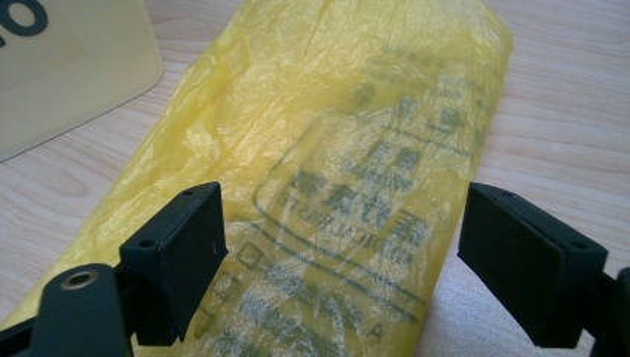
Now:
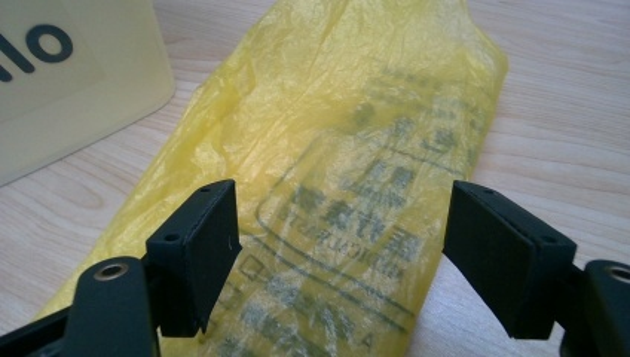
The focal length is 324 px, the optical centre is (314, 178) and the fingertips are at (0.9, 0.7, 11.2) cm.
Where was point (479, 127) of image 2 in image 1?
[486, 106]
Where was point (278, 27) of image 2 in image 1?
[273, 2]
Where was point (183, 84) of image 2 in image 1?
[172, 65]
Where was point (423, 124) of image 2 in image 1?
[428, 103]
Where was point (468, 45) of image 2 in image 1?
[473, 21]
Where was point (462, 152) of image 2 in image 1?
[470, 132]
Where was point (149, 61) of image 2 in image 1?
[134, 39]
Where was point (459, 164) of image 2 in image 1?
[467, 144]
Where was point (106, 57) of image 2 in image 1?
[86, 32]
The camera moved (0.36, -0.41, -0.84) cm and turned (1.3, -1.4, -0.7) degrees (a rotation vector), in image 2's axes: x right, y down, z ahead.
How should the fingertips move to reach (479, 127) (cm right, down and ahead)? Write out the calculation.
Same point in image 1: (486, 106)
Lens distortion: small
Corrected for the turn = (486, 106) rotated by (-1.3, 1.4, 0.7) degrees = (496, 115)
Shift in x = 496 - 479 = 17 px
Pixels from centre = 496 - 314 = 182 px
Depth = (focal length · move right - pixels from centre · move ahead) / shift = (324 · 0.36 - 182 · (-0.84)) / 17 = (116.64 - (-152.88)) / 17 = 269.52 / 17 = 15.9 cm
Right of the camera = (x - centre x) · depth / focal length = (479 - 314) · 15.9 / 324 = 8.1 cm
Down from the camera = (y - centre y) · depth / focal length = (127 - 178) · 15.9 / 324 = -2.5 cm
From the fingertips = (right, down, depth) - fingertips = (8.1, -2.5, 15.9) - (0.9, 0.7, 11.2) = (7.2, -3.2, 4.7) cm
Between the fingers? no
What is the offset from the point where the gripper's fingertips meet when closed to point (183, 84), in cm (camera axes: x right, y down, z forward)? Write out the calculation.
Same point in image 1: (172, 65)
Lens distortion: small
Corrected for the turn = (172, 65) rotated by (-1.3, 1.4, 0.7) degrees = (184, 73)
Shift in y = 73 - 84 = -11 px
Pixels from centre = 73 - 178 = -105 px
Depth = (focal length · move down - pixels from centre · move ahead) / shift = (324 · (-0.41) - (-105) · (-0.84)) / (-11) = (-132.84 - 88.2) / (-11) = -221.04 / (-11) = 20.1 cm
Right of the camera = (x - centre x) · depth / focal length = (183 - 314) · 20.1 / 324 = -8.1 cm
Down from the camera = (y - centre y) · depth / focal length = (84 - 178) · 20.1 / 324 = -5.8 cm
From the fingertips = (right, down, depth) - fingertips = (-8.1, -5.8, 20.1) - (0.9, 0.7, 11.2) = (-9.0, -6.5, 8.9) cm
Between the fingers? no
